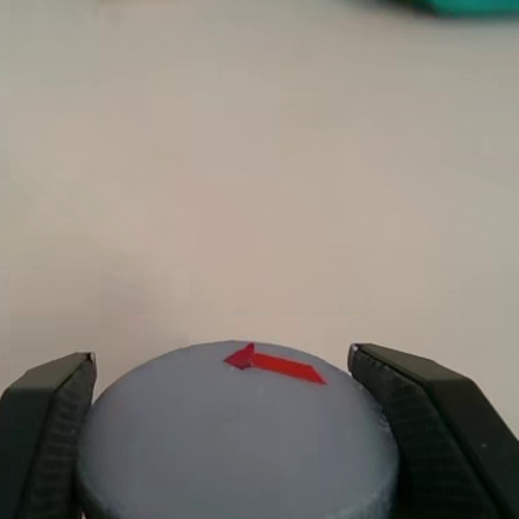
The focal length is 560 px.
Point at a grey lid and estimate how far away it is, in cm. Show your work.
Position in the image: (241, 463)
Edges: (78, 471), (397, 471)
Span in pixels = 397 - 78 = 319 px
Real span: about 4.3 cm
Distance from the camera = focal length * real span / span in pixels = 560 * 4.3 / 319 = 7.5 cm
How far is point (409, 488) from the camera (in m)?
0.07
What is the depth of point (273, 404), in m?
0.08
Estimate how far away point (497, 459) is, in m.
0.06
